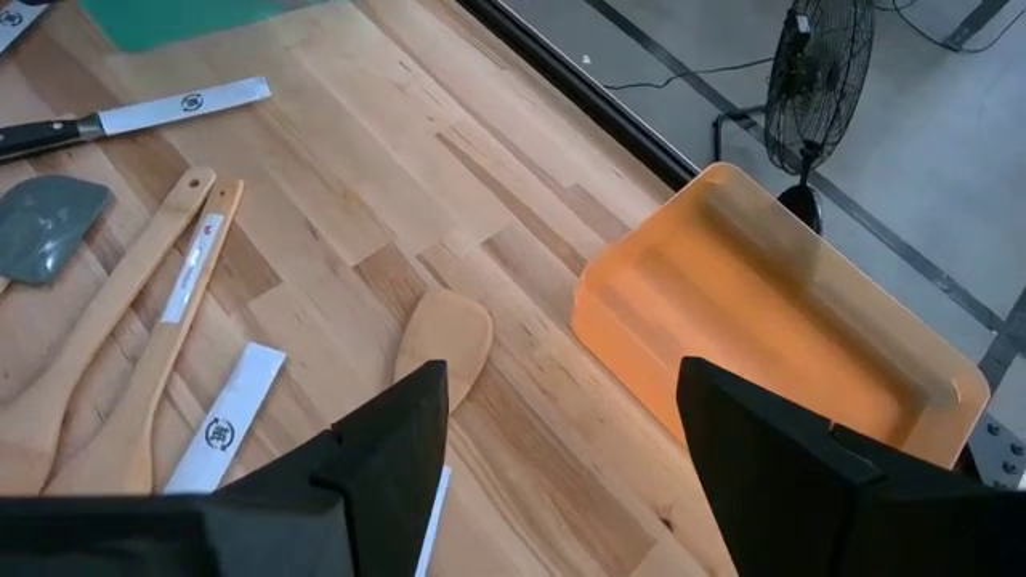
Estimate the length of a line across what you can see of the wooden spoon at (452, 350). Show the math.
Actual span ≈ 6.3 cm
Edges: (405, 327), (483, 366)
Span in pixels = √((483 - 405)² + (366 - 327)²) = 87 px
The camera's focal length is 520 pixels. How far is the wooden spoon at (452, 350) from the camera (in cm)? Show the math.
Distance from the camera = focal length · actual span / span in pixels = 520 · 6.3 / 87 = 37.7 cm
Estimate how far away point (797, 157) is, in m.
1.421
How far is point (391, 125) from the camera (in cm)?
46.4
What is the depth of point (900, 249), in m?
1.693
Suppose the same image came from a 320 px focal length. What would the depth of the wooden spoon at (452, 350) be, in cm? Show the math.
Distance from the camera = focal length · actual span / span in pixels = 320 · 6.3 / 87 = 23.2 cm
